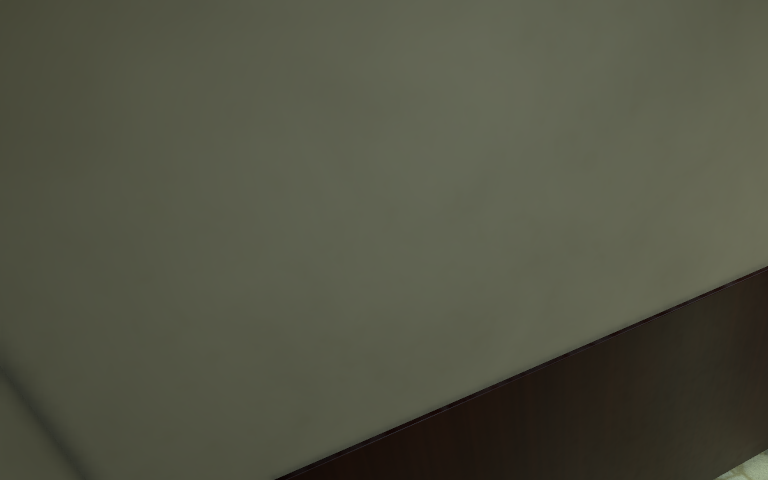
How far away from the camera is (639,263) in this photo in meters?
1.03

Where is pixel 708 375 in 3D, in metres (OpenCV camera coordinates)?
(0.993, 0.415, 1.290)

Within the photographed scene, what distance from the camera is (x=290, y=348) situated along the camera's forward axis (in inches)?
31.25

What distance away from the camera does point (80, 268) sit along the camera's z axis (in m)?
0.63

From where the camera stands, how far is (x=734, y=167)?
1017 mm

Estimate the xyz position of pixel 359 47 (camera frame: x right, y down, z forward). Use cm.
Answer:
(-3.7, -29.4, 64.5)

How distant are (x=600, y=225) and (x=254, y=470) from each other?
0.91m

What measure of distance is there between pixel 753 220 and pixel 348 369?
112.5 centimetres

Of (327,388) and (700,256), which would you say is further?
(700,256)

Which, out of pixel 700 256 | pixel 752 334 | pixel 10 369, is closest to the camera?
pixel 10 369

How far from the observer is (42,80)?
0.54m

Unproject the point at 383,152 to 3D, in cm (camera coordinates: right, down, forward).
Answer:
(-0.1, -14.9, 71.7)

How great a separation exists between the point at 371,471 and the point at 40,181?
84.3 centimetres

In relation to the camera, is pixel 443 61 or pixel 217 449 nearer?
pixel 443 61

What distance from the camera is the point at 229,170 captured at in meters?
0.65

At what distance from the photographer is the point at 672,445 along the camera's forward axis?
1.37m

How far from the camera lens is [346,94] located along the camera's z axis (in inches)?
26.11

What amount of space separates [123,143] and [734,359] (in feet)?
5.56

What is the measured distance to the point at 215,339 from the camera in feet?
2.42

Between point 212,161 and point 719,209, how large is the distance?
1.18m

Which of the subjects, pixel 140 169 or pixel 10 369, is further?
pixel 10 369

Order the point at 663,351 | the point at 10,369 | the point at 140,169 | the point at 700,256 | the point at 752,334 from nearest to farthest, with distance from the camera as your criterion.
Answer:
the point at 140,169, the point at 10,369, the point at 700,256, the point at 663,351, the point at 752,334

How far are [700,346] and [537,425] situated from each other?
1.825 ft
